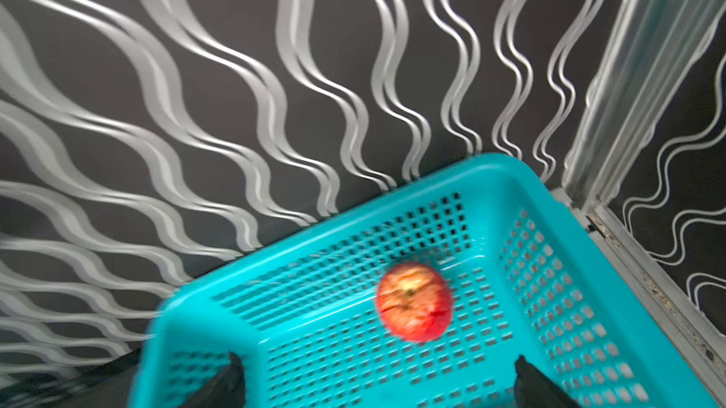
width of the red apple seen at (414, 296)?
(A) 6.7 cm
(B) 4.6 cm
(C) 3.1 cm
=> A
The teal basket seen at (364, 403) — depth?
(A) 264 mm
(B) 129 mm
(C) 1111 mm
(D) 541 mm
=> A
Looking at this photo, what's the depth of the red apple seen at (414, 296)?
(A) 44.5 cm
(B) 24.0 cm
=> B
